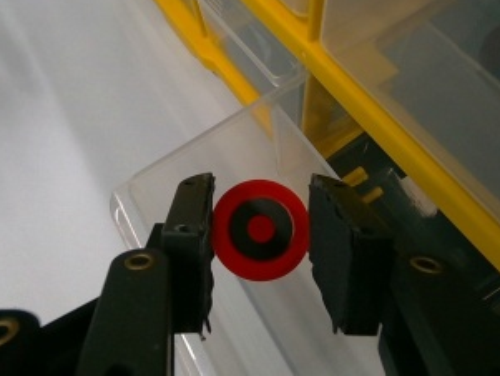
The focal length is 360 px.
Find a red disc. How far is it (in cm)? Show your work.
Pixel: (251, 268)
Edge pixels: (259, 180), (259, 280)
Size in the image = 280 − 180 = 100 px
Real size ≈ 2.4 cm
Distance from the camera = focal length × real size ÷ size in the image = 360 × 2.4 ÷ 100 = 8.6 cm
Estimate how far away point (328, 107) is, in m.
0.18
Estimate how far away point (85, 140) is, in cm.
28.1
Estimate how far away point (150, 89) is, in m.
0.29
